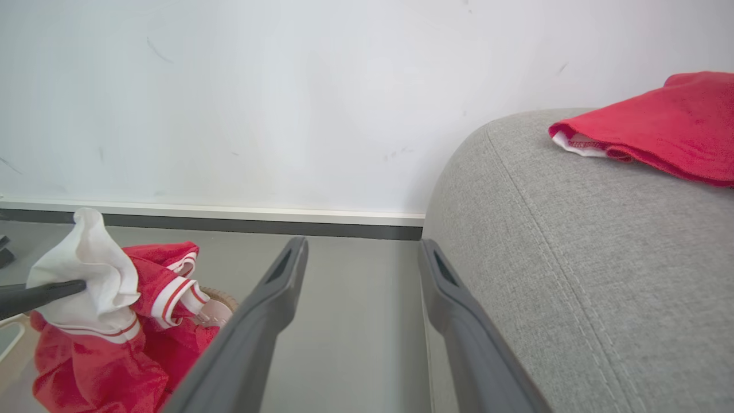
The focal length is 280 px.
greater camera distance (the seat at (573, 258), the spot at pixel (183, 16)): The spot at pixel (183, 16)
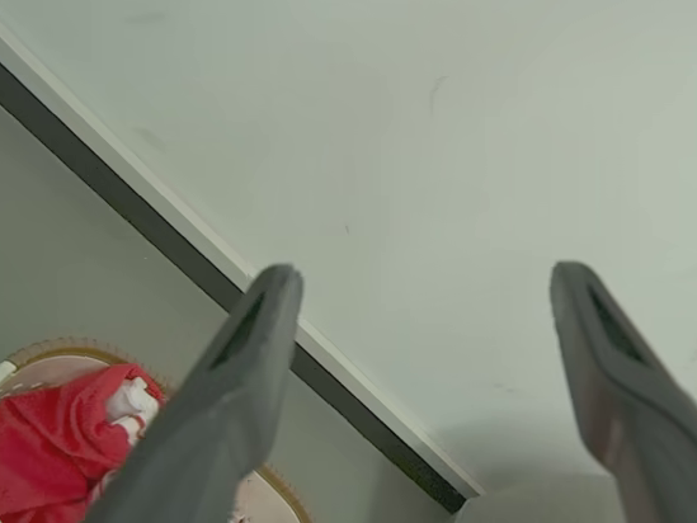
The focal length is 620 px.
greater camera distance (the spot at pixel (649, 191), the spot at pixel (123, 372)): The spot at pixel (649, 191)
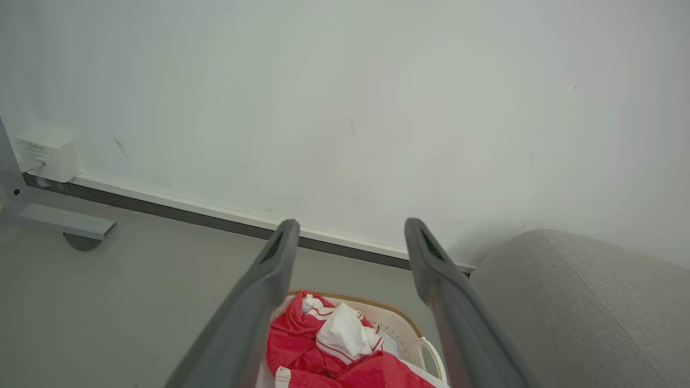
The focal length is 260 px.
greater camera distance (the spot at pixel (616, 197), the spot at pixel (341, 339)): The spot at pixel (616, 197)
